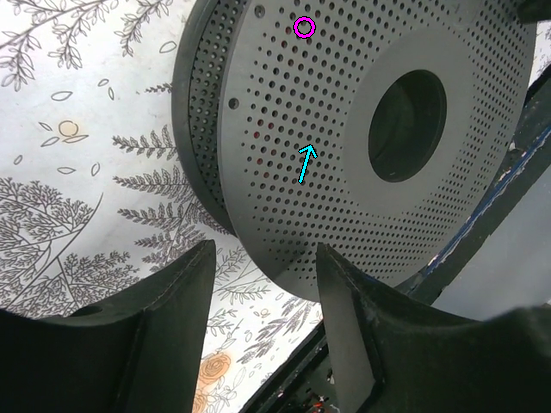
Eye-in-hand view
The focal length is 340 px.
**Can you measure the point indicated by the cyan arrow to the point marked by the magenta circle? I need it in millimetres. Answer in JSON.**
{"value_mm": 44}

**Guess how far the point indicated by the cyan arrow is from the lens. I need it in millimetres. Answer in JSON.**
{"value_mm": 138}

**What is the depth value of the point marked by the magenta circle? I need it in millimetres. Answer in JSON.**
{"value_mm": 118}

